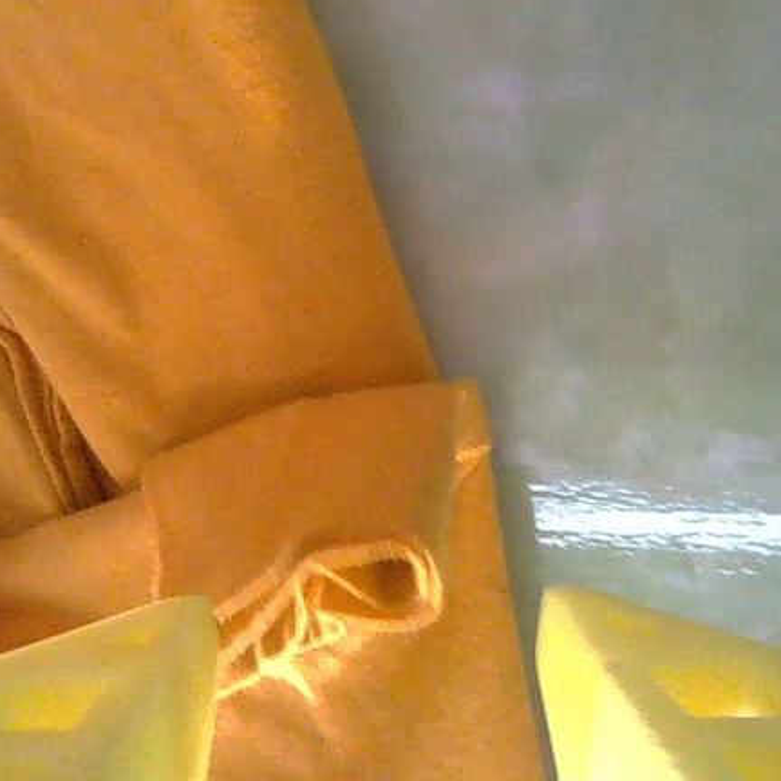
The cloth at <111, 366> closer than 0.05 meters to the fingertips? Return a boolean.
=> False
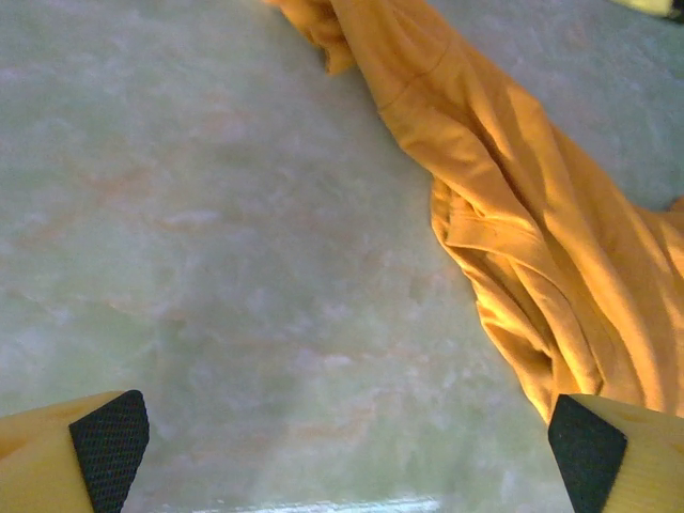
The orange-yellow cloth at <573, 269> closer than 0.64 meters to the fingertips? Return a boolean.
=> True
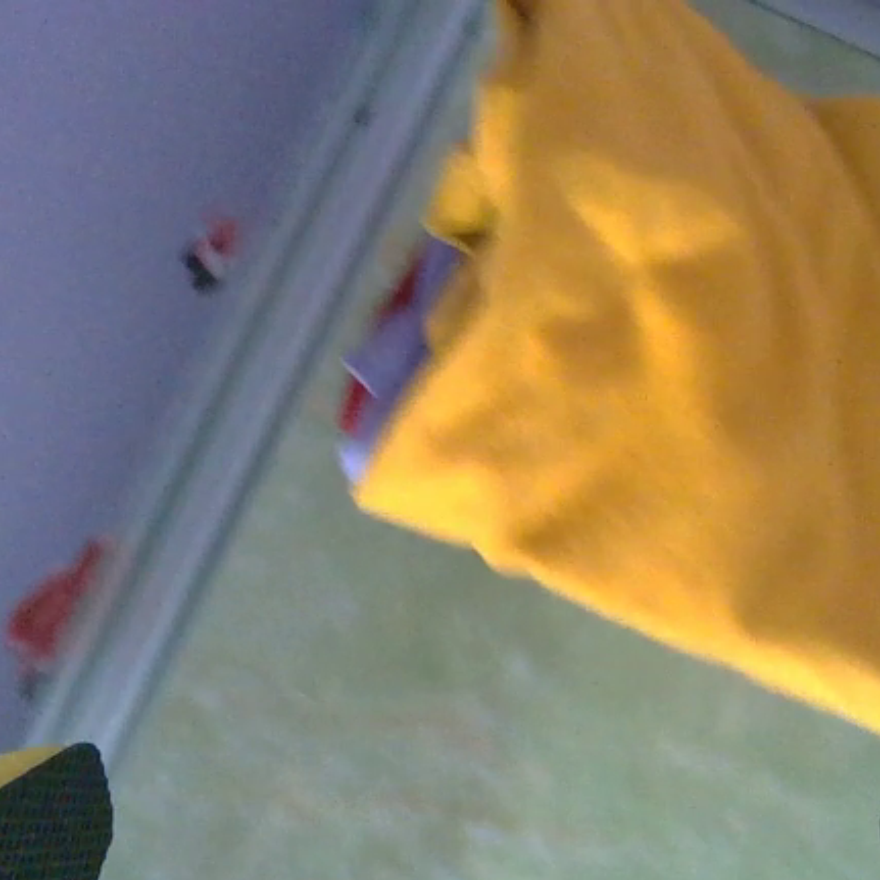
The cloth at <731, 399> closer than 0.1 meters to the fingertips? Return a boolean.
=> False
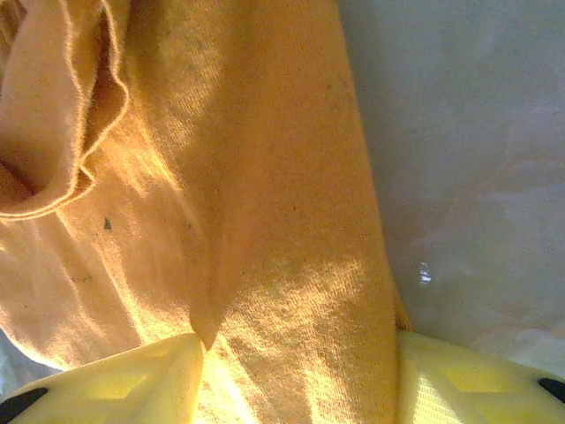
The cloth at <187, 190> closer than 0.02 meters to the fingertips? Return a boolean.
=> False
